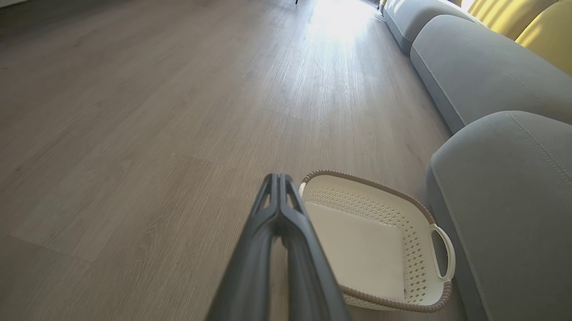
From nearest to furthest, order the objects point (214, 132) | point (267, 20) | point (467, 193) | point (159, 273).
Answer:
point (159, 273) < point (467, 193) < point (214, 132) < point (267, 20)

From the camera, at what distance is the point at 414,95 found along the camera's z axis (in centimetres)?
122.6

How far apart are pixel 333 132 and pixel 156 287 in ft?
2.28

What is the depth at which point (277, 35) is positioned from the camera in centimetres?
140.0

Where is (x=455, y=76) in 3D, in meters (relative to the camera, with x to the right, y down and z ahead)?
(0.819, -0.373, 1.009)

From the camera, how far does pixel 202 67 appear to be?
0.95m

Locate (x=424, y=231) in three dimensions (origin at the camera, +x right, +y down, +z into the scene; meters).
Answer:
(0.301, 0.165, 0.458)

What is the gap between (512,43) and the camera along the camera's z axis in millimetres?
1053

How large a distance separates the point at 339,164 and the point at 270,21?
52.84 inches

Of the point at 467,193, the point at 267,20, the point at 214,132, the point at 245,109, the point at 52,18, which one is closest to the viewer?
the point at 467,193

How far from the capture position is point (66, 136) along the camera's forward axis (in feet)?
1.93

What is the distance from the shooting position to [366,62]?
1413mm

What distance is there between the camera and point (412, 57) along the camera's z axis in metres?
1.50

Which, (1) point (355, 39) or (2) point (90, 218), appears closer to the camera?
(2) point (90, 218)

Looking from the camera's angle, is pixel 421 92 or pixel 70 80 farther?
pixel 421 92

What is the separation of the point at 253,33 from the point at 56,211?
4.203 ft

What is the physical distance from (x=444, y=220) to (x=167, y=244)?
0.67 meters

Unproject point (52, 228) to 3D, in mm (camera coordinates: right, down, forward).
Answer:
(-487, 156, 434)

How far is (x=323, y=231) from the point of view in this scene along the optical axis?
19.37 inches

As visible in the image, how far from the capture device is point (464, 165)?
52.9 cm

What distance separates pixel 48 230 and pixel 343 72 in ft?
4.28

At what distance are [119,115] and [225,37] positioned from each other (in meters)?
0.78

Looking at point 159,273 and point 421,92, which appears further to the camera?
point 421,92
